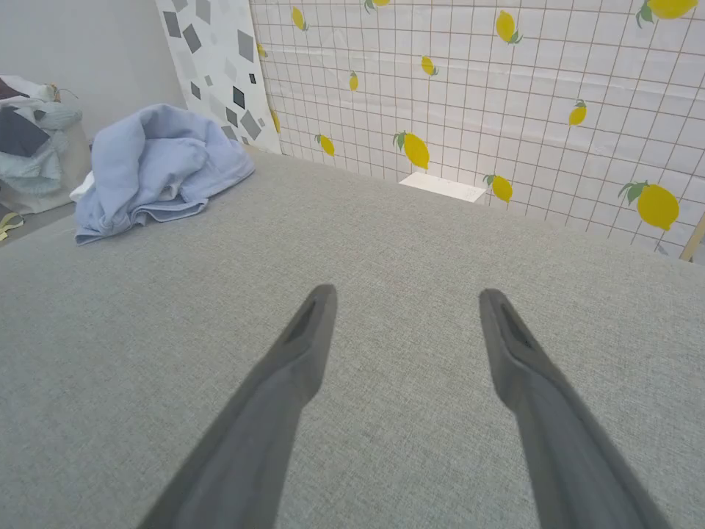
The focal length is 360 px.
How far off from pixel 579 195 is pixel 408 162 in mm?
455

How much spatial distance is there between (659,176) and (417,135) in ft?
1.844

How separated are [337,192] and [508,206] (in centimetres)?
60.6

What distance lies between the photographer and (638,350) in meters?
0.225

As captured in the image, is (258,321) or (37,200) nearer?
(258,321)

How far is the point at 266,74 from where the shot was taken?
3.916 ft

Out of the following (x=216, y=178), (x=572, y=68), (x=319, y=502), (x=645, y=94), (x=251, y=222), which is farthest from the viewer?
(x=572, y=68)

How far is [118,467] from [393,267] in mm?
225

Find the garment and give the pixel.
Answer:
(152, 161)

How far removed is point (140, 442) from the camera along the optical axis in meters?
0.225

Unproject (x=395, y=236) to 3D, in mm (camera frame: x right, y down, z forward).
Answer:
(44, -28, 358)

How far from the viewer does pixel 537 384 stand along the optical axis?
0.231 ft

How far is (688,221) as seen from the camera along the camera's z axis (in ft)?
2.147

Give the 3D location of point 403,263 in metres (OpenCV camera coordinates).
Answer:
(0.046, -0.001, 0.321)

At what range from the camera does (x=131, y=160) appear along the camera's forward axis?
1.320 ft

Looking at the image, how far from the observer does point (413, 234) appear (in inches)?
14.11

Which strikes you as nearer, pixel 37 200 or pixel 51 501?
pixel 51 501

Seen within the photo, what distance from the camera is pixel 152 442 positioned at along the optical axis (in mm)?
223
